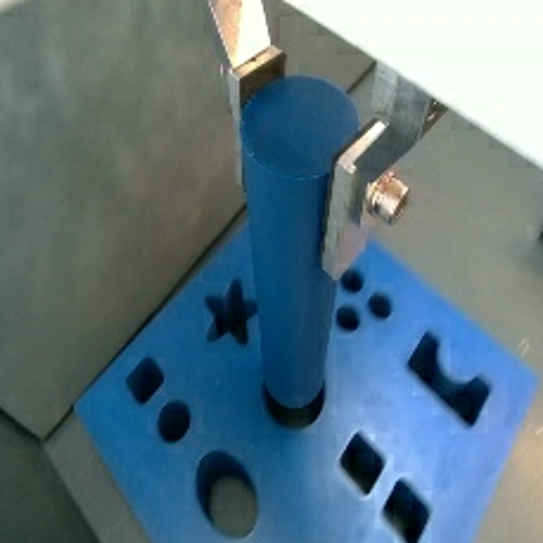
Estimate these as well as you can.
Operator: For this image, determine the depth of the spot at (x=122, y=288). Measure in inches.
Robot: 12.7 in
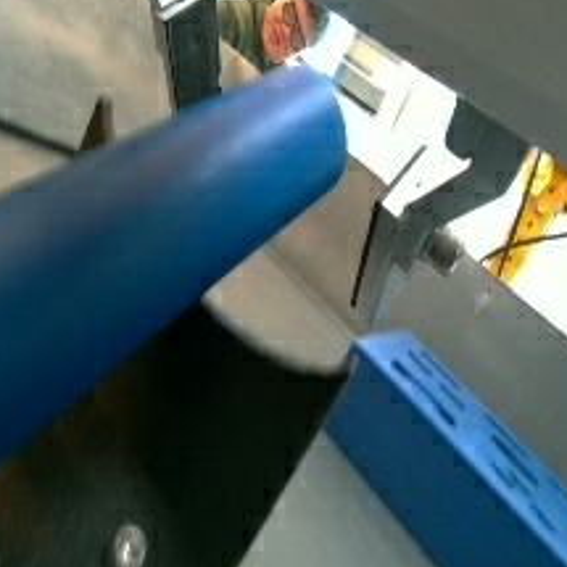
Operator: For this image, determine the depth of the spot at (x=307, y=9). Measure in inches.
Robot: 59.1 in
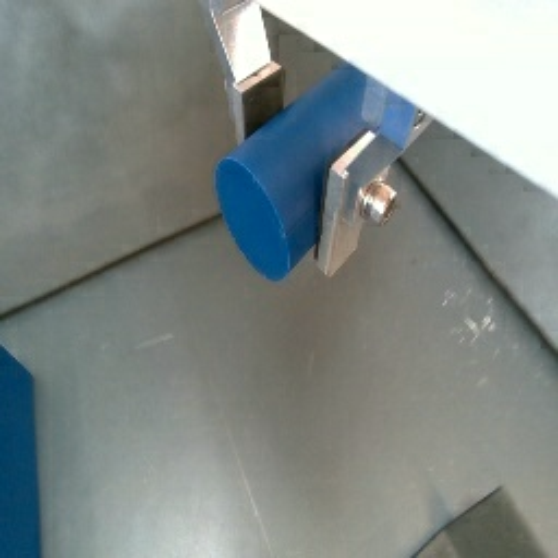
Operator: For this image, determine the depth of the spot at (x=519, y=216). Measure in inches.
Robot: 11.4 in
